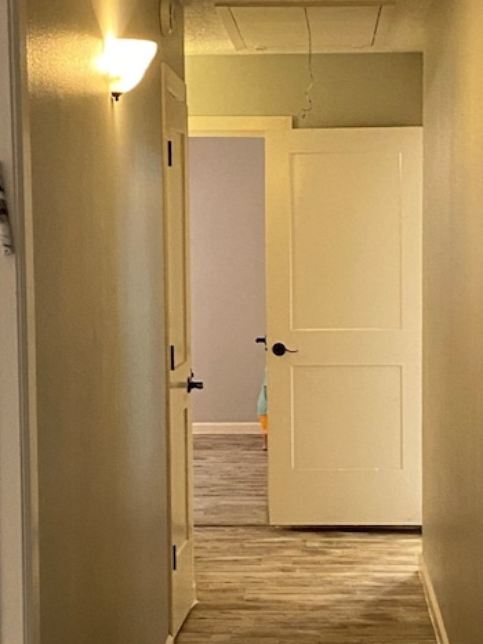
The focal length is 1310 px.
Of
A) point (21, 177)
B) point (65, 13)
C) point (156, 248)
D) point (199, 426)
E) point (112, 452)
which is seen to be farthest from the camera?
point (199, 426)

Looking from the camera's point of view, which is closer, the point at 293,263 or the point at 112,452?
the point at 112,452

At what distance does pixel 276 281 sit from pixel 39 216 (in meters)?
4.24

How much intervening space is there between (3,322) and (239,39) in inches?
160

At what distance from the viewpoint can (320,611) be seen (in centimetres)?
539

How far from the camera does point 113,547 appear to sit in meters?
3.55

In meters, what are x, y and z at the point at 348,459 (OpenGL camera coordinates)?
(0.55, -0.71, -6.77)

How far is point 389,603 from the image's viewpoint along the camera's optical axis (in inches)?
216

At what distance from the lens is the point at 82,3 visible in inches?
124

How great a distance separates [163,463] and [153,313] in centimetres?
57

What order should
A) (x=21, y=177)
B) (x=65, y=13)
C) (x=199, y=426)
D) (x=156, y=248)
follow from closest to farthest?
(x=21, y=177) < (x=65, y=13) < (x=156, y=248) < (x=199, y=426)

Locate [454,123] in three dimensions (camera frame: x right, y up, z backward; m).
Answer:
(0.71, 0.66, -4.37)

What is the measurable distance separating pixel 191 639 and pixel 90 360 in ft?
7.18

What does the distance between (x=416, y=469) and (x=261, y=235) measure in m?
3.92

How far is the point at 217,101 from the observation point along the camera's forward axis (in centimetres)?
686

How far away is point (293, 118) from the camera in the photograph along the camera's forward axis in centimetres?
682

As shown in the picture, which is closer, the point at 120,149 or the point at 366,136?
the point at 120,149

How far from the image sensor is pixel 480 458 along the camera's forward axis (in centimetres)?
355

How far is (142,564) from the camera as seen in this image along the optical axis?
13.6ft

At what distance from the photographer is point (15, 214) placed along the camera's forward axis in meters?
2.42

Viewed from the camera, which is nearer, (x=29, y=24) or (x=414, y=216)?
(x=29, y=24)

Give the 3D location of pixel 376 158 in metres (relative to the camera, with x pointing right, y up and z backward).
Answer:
(0.69, 0.83, -6.72)

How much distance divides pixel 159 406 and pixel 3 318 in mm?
2166
